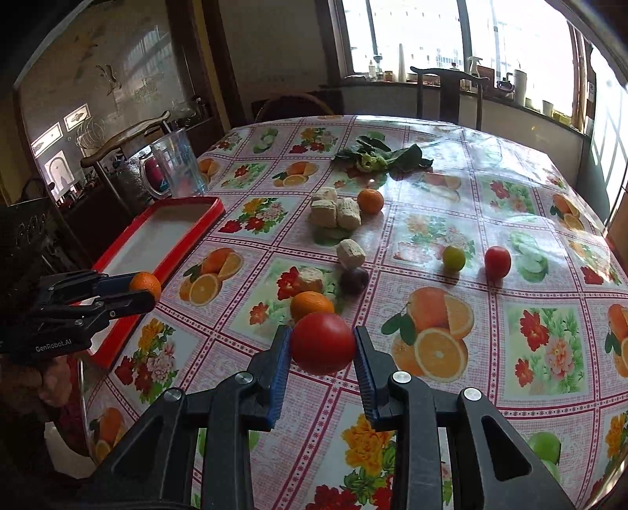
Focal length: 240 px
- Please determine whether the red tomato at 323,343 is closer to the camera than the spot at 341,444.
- yes
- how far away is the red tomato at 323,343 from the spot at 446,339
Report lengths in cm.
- 13.1 centimetres
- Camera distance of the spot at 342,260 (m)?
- 0.237 metres
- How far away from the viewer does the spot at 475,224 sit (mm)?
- 262 millimetres
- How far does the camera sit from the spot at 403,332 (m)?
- 0.188 metres
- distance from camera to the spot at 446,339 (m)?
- 0.175 metres
